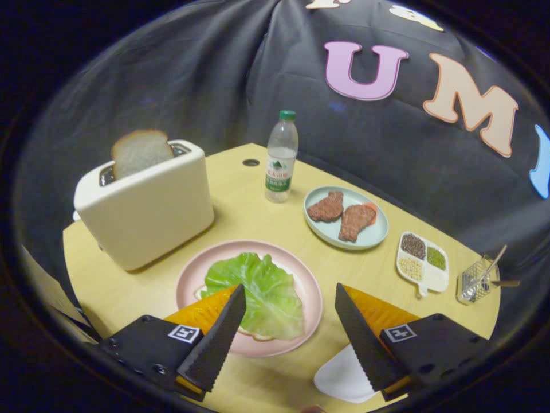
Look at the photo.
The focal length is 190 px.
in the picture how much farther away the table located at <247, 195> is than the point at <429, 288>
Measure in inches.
8.7
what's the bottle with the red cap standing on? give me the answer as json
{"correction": "the bottle's cap is green, not red", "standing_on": "table"}
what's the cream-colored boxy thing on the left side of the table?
it's a toaster.
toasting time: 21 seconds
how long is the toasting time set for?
it's set for 21 seconds.
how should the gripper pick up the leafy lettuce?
pinch an edge gently, don't crush it
